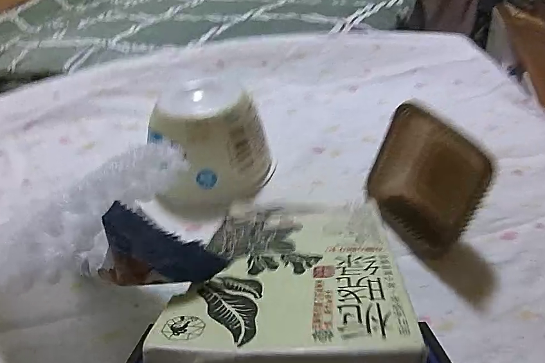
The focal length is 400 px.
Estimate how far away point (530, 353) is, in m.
0.164
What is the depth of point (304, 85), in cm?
35.0
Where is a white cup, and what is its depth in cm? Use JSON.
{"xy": [209, 118], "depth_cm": 21.9}
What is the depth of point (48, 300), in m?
0.189
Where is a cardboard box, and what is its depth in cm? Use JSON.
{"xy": [302, 336], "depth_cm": 9.3}
